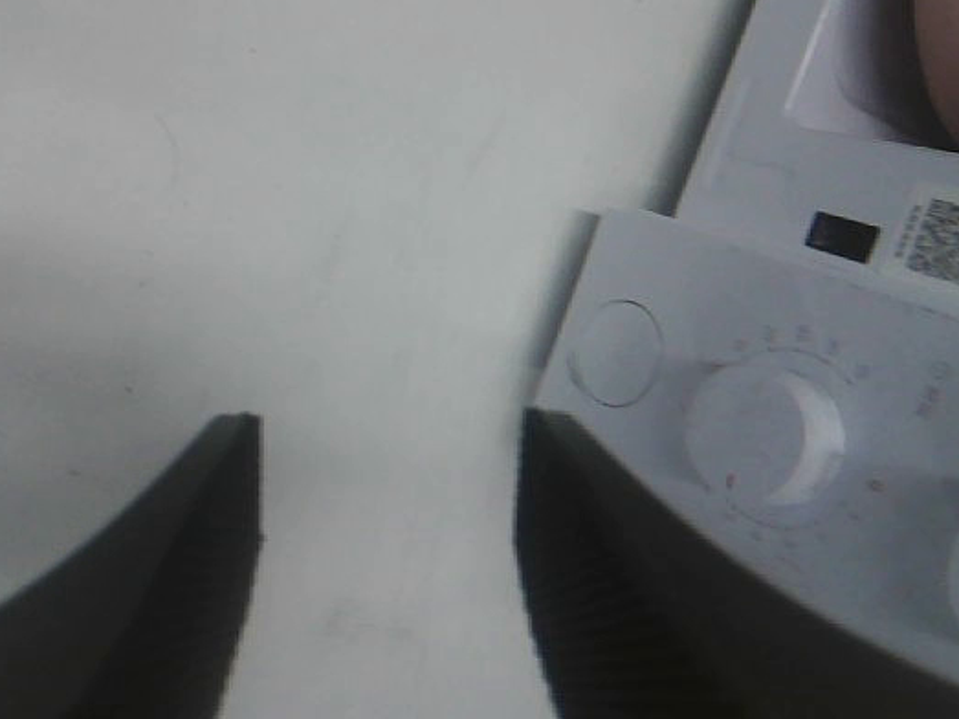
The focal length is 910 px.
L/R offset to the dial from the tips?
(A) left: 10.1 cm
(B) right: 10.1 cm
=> (B) right: 10.1 cm
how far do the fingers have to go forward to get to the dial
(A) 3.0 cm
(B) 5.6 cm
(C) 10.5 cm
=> (C) 10.5 cm
